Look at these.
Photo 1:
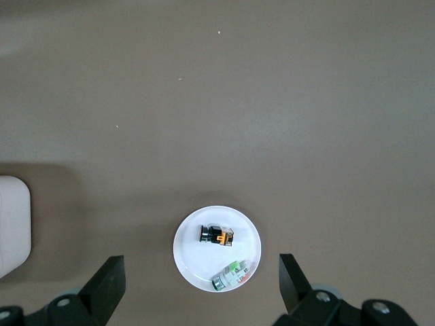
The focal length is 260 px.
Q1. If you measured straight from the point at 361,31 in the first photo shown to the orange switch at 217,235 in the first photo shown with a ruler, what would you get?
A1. The estimated distance from the orange switch at 217,235 in the first photo shown to the point at 361,31 in the first photo shown is 523 millimetres.

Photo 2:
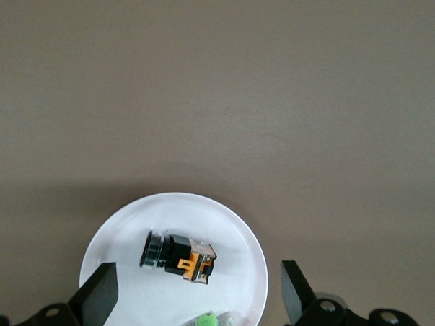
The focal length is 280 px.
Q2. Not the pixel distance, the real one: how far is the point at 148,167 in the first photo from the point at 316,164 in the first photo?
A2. The Euclidean distance from the point at 148,167 in the first photo to the point at 316,164 in the first photo measures 361 millimetres.

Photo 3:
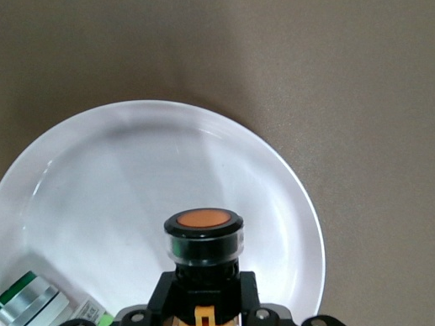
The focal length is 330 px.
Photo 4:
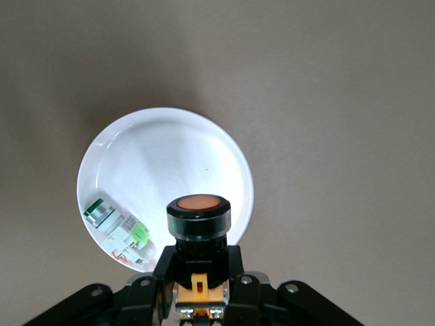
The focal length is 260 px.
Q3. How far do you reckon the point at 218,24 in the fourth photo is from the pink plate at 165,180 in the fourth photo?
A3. Going straight from the point at 218,24 in the fourth photo to the pink plate at 165,180 in the fourth photo covers 172 millimetres.

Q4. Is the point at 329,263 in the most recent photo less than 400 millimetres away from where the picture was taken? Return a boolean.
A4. true

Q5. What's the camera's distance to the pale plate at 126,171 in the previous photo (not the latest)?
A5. Looking through the camera, the pale plate at 126,171 in the previous photo (not the latest) is about 184 millimetres away.

